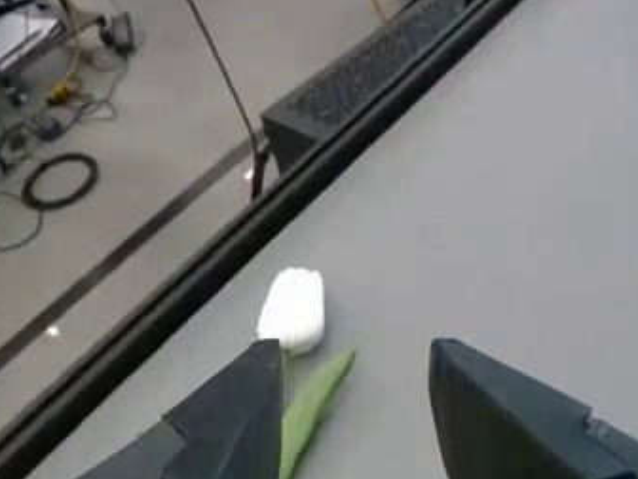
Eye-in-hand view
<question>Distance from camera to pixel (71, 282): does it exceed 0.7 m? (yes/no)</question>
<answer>Yes.</answer>
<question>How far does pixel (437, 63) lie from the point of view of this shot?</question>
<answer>0.468 m, roughly.</answer>
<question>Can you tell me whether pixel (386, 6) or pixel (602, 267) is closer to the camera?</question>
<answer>Pretty sure it's pixel (602, 267).</answer>
